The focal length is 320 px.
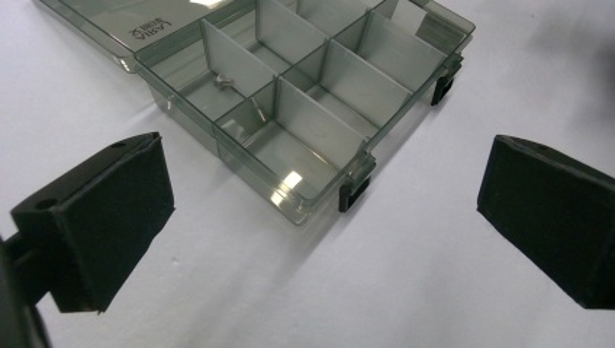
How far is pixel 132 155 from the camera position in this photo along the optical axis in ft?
0.233

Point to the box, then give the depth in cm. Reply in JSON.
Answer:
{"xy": [290, 93], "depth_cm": 18.1}

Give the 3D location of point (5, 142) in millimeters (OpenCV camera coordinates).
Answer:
(-174, -18, 180)

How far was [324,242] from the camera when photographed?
179mm

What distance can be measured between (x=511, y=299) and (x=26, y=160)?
287 millimetres

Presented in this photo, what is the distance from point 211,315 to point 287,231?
0.058 m

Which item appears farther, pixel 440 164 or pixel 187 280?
pixel 440 164

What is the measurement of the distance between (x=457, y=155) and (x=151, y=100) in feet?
0.702

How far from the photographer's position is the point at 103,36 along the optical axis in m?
0.208

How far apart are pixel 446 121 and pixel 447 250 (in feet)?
0.334

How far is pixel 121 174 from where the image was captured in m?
0.067

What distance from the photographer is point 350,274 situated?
0.564ft

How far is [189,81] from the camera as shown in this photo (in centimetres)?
21.9

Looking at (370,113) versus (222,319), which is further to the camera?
(370,113)

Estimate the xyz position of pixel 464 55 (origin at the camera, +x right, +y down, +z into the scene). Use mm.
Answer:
(141, -106, 280)

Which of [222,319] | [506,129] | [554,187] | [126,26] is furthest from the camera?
[506,129]

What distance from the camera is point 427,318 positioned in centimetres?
16.7

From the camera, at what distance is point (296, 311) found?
0.160 meters
